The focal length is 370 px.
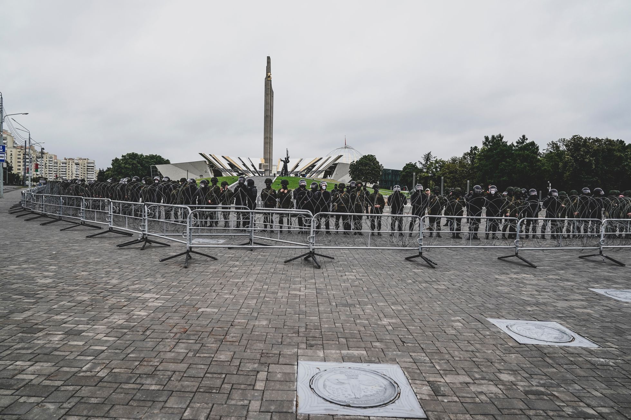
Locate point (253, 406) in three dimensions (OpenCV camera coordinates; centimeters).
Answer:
(-48, 154, 287)

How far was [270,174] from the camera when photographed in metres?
60.4

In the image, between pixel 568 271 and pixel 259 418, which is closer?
pixel 259 418

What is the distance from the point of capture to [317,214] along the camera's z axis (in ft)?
28.0

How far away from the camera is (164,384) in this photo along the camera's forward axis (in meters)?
3.15

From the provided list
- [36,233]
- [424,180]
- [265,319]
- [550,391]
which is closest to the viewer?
[550,391]

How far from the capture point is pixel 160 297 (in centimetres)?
553

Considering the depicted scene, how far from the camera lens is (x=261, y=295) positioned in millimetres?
5785

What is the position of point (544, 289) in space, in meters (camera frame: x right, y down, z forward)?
(4.23, 1.46, 6.75)

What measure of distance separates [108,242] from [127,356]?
813 cm

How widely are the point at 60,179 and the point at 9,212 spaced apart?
404 inches

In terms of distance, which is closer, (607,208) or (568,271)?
(568,271)

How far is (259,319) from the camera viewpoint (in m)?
4.73

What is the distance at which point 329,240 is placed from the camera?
35.7ft

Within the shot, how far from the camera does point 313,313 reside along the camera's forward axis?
504 centimetres

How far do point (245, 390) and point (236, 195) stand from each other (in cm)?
1092

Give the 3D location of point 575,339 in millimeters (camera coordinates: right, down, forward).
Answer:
(3108, 1555, 4383)

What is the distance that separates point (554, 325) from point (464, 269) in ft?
11.2

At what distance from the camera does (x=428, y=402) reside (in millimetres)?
3000

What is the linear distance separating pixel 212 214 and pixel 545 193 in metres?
57.2

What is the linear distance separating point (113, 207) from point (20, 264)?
5.09 m

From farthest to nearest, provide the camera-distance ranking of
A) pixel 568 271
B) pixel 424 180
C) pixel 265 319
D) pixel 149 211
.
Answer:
pixel 424 180 → pixel 149 211 → pixel 568 271 → pixel 265 319

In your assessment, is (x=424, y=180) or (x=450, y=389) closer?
(x=450, y=389)
